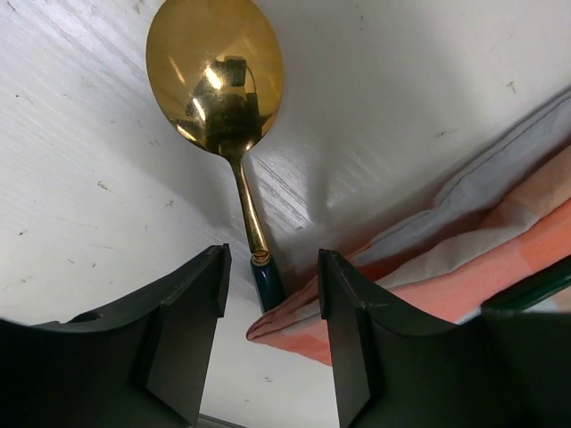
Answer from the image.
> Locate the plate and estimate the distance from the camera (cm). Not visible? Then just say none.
none
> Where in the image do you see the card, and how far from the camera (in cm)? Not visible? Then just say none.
none
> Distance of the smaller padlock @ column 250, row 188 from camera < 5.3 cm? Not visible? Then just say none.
none
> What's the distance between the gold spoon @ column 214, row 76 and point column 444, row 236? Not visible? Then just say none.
11 cm
